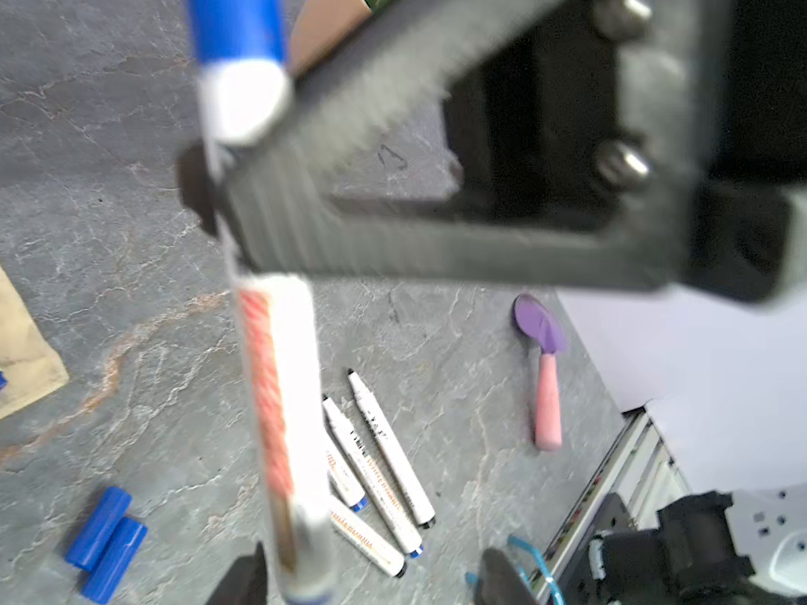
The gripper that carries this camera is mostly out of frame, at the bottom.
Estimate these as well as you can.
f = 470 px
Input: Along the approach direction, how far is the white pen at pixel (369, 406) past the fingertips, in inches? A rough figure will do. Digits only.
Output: 9
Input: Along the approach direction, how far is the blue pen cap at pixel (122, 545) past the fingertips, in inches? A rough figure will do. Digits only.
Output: 4
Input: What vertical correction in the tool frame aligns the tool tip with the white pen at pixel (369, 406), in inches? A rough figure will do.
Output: 5 down
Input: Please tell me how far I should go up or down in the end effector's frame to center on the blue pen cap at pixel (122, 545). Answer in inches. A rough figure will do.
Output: 4 down
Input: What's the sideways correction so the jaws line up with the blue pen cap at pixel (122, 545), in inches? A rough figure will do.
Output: 4 to the left
